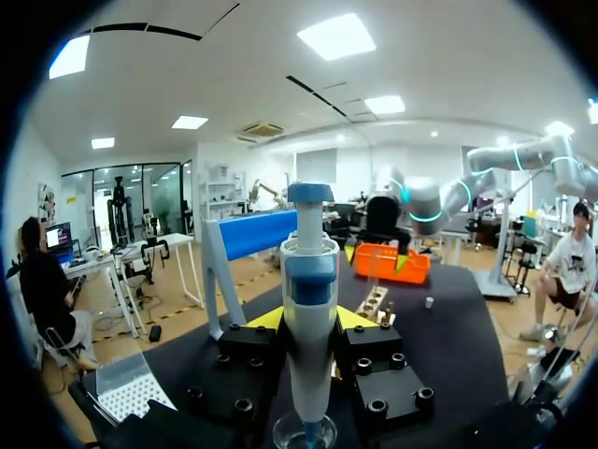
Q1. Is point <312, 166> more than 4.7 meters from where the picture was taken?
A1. yes

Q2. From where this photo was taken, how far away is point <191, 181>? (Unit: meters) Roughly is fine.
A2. 4.58 meters

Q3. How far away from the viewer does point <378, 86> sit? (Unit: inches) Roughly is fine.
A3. 82 inches

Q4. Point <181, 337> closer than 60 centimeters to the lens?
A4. yes

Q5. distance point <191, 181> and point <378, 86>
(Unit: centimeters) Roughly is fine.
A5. 489 centimeters

